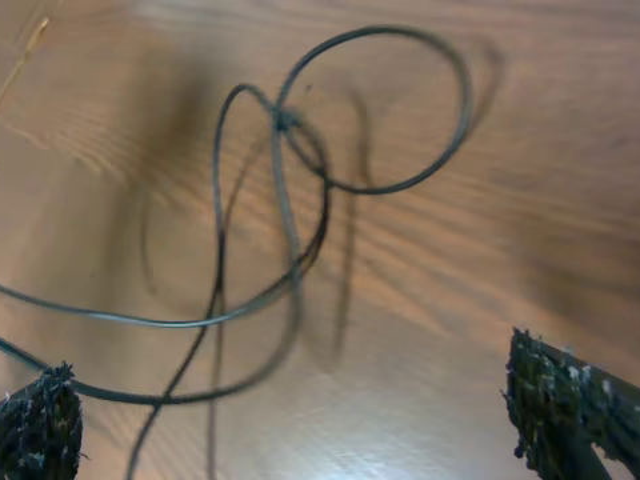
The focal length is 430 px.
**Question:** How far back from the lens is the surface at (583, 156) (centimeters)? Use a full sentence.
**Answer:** Relative to the camera, the surface at (583, 156) sits at a depth of 23.9 cm.

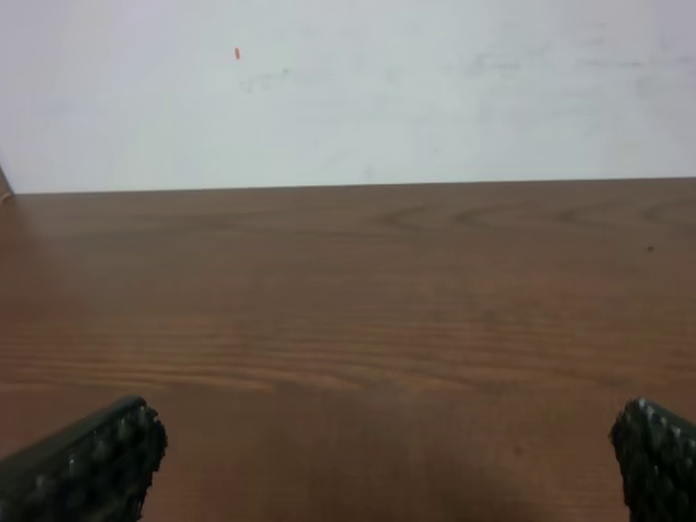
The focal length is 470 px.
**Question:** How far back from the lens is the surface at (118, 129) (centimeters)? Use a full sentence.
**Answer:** Relative to the camera, the surface at (118, 129) sits at a depth of 61.0 cm.

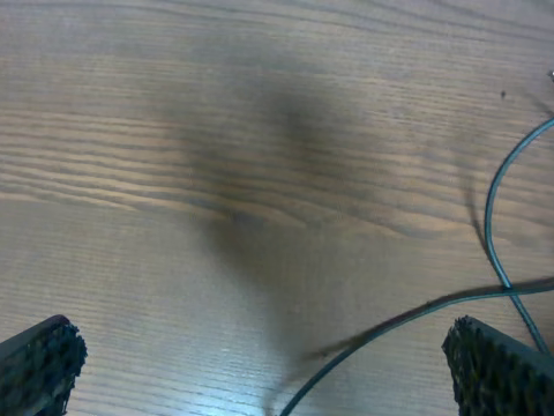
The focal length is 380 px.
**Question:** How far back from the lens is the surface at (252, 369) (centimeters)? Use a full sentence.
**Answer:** Relative to the camera, the surface at (252, 369) sits at a depth of 26.6 cm.

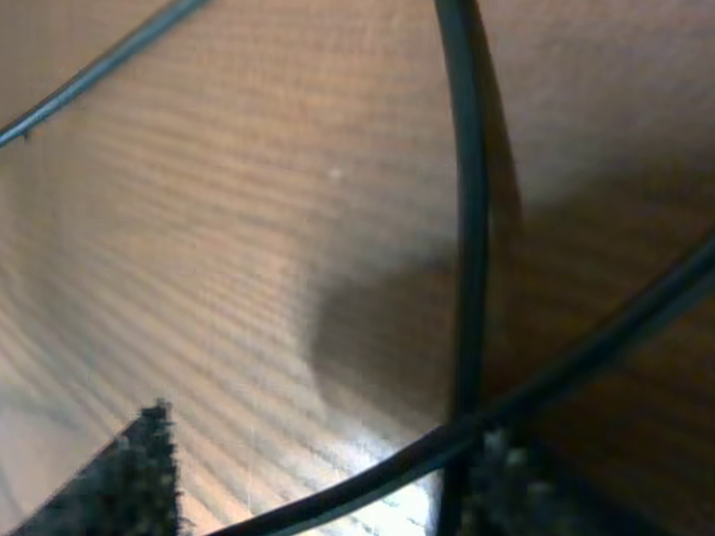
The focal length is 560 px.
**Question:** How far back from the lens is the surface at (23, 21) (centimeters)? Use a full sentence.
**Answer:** Relative to the camera, the surface at (23, 21) sits at a depth of 17.1 cm.

